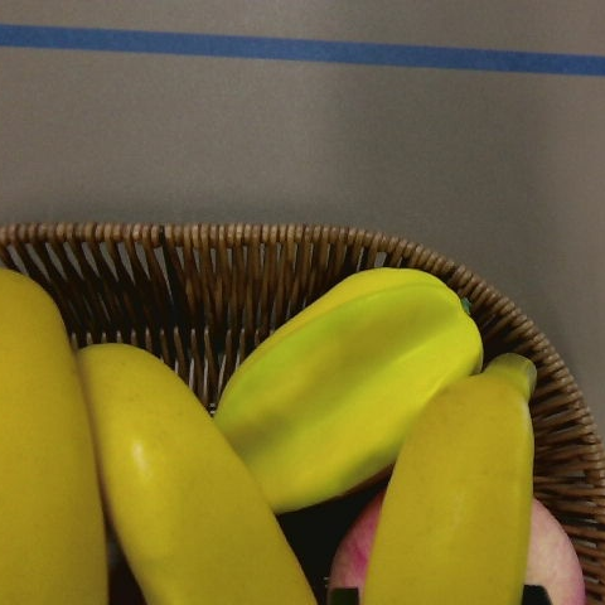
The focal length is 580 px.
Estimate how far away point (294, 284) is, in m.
0.226
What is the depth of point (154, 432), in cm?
14.9
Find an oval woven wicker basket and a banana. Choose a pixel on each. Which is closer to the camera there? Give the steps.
Oval woven wicker basket: pixel (190, 293), depth ~ 22.5 cm
Banana: pixel (451, 536), depth ~ 12.5 cm
Comparison: 12.5 < 22.5
Closer to the camera: banana
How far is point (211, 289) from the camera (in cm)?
22.5
